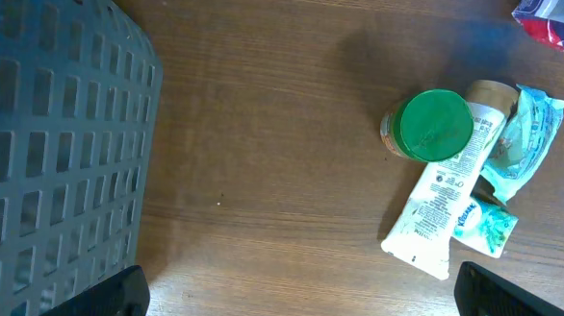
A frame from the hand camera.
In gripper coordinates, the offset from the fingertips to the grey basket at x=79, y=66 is 14.7 centimetres to the left, 4.5 centimetres up and 14.1 centimetres forward.
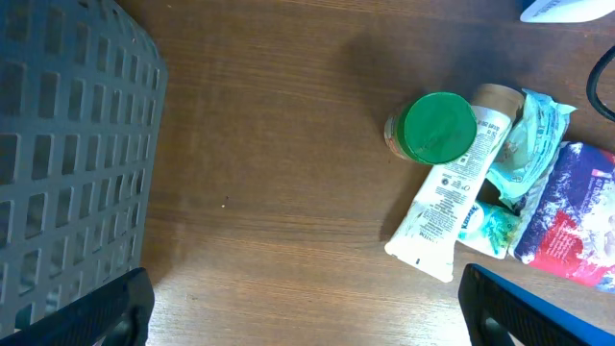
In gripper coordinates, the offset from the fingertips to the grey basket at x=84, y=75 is 14.8 centimetres to the left, 4.1 centimetres up and 14.0 centimetres forward.
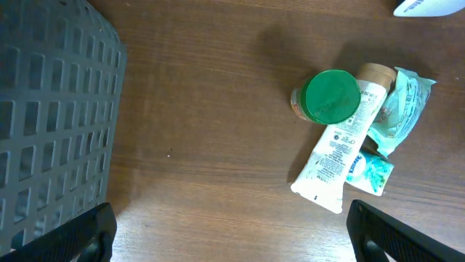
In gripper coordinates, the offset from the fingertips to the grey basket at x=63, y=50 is 14.7 centimetres to the left, 4.6 centimetres up and 14.1 centimetres forward.
